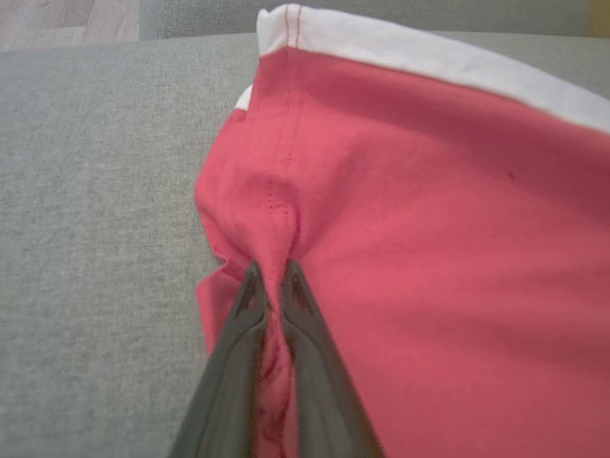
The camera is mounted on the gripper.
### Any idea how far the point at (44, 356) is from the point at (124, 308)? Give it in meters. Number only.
0.024

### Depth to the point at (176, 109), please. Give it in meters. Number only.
0.130

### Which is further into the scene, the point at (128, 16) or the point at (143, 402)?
point at (128, 16)

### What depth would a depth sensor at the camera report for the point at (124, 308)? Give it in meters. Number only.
0.084

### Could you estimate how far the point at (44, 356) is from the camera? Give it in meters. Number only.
0.075

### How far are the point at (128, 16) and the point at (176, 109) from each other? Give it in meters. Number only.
0.952

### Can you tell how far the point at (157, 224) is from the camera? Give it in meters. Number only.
0.099

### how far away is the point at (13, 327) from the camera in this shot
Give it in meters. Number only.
0.078

